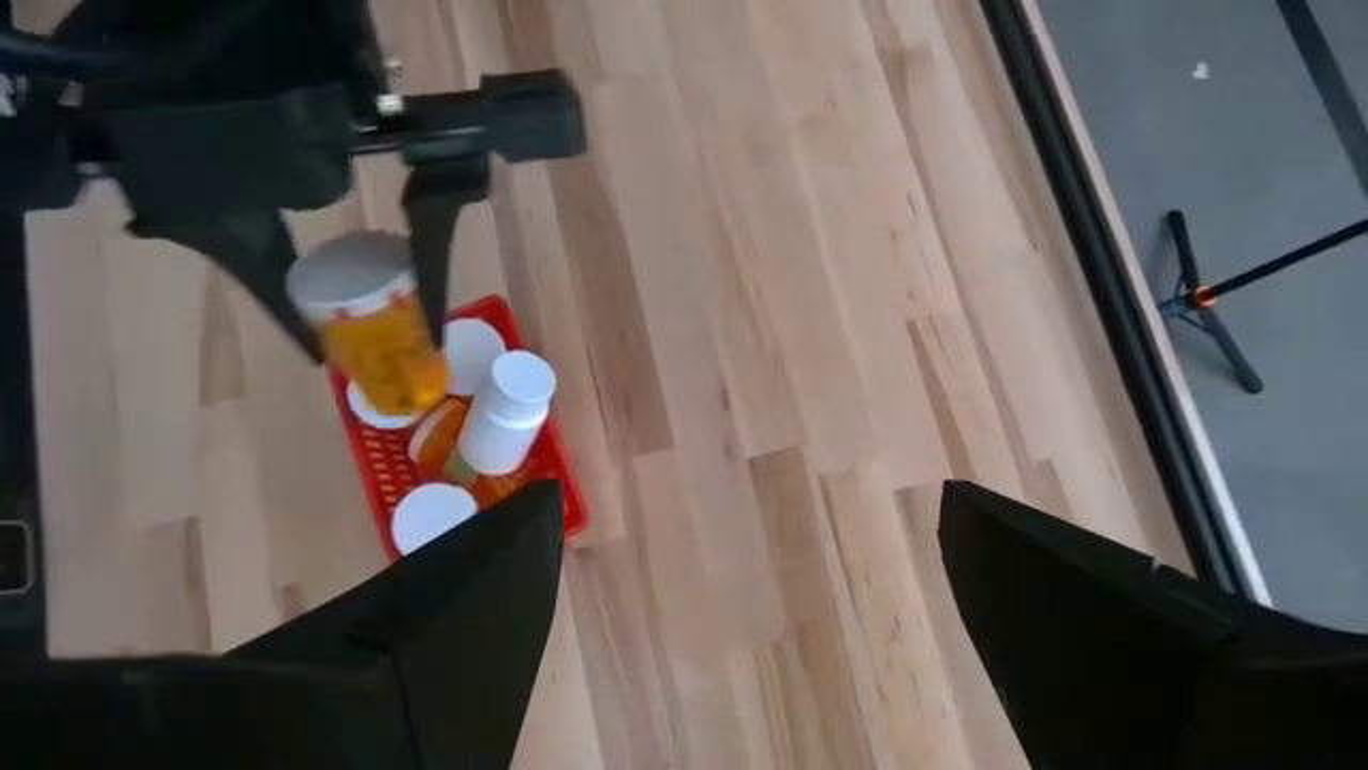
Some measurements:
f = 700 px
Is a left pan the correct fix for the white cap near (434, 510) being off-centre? yes
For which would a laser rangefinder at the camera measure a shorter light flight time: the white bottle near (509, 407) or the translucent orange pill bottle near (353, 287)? the translucent orange pill bottle
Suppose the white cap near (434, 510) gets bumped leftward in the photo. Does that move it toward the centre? no
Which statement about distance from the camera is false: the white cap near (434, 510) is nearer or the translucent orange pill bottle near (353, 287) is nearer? the white cap is nearer
